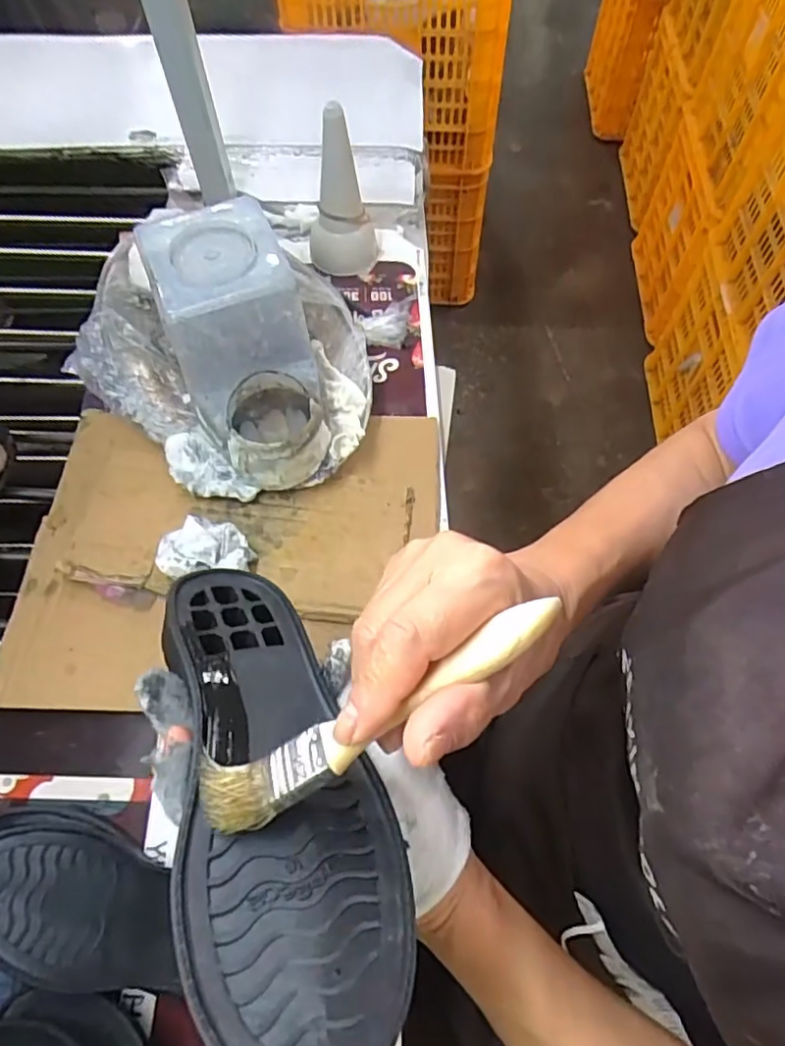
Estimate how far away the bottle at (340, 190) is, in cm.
58.0
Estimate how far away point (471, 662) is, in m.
0.211
